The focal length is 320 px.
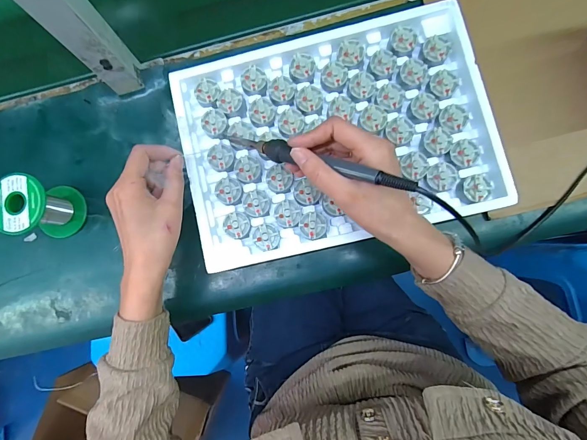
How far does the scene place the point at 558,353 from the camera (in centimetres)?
28.8

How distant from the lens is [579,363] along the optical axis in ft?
0.938

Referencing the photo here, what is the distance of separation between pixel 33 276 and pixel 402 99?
527 millimetres

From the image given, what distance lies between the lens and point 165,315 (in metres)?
0.331

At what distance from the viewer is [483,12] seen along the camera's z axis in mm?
432

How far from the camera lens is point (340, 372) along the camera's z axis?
0.389 meters

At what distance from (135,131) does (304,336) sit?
41.4 centimetres

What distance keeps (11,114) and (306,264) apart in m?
0.462

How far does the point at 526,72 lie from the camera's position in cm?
42.2

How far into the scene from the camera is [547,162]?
1.367 feet

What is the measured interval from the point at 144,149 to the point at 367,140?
0.214 metres

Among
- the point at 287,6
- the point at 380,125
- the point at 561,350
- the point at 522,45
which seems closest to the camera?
the point at 561,350

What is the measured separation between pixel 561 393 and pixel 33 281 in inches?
23.21

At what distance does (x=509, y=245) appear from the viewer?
15.52 inches

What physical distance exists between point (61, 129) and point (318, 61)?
1.199ft

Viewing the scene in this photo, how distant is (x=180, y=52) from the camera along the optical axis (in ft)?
1.445

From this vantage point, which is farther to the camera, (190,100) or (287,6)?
(287,6)

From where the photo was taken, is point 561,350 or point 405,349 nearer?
point 561,350

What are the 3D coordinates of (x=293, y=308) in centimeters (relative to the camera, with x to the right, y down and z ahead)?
(-0.2, 14.9, 52.9)

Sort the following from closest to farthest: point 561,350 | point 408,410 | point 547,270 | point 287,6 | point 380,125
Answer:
point 408,410, point 561,350, point 380,125, point 287,6, point 547,270

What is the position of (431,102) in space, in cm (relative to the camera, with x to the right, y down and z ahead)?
(15.7, -13.4, 37.2)

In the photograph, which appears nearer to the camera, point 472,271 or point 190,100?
point 472,271

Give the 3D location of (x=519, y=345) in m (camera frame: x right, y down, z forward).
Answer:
(0.207, 0.116, 0.300)
